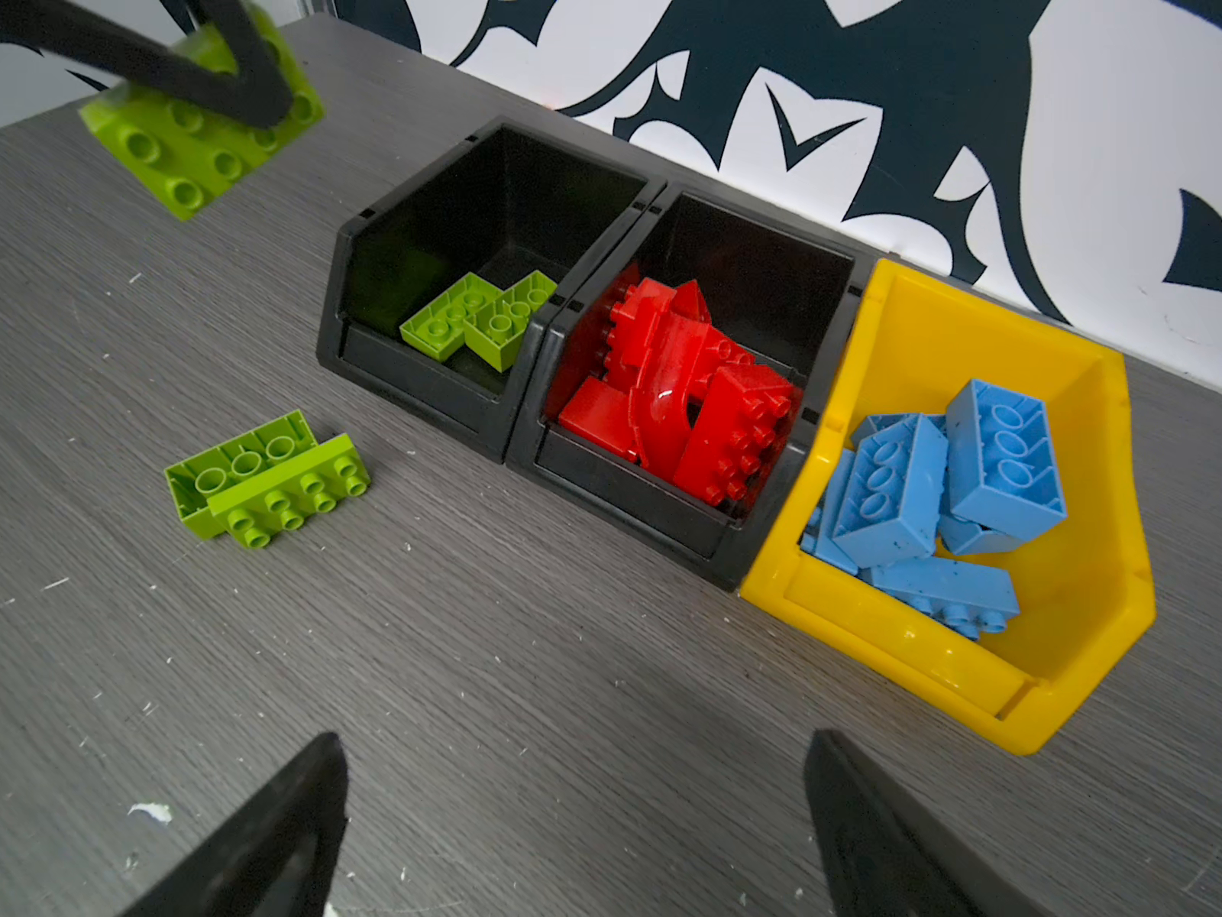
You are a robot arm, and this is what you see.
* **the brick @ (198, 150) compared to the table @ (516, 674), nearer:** the brick
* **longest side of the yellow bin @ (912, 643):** 0.179 m
